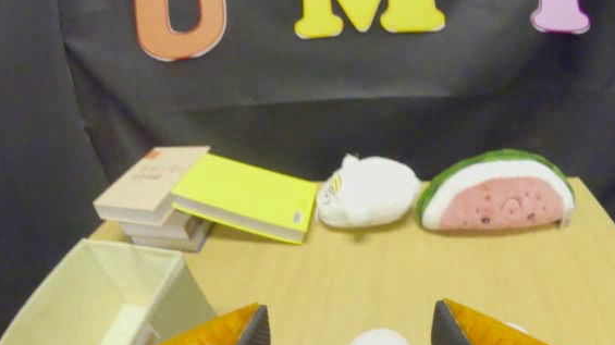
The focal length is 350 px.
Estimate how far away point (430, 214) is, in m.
0.616
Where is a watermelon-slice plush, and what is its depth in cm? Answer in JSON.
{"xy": [497, 191], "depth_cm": 56.9}
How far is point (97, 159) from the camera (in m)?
1.001
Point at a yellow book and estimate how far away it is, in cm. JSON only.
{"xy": [248, 198], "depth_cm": 63.9}
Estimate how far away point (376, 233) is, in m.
0.639
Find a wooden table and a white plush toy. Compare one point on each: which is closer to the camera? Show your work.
Wooden table: at (574, 274), depth ≈ 45.4 cm
White plush toy: at (370, 191), depth ≈ 61.2 cm
Depths: 45.4 < 61.2
Closer: wooden table
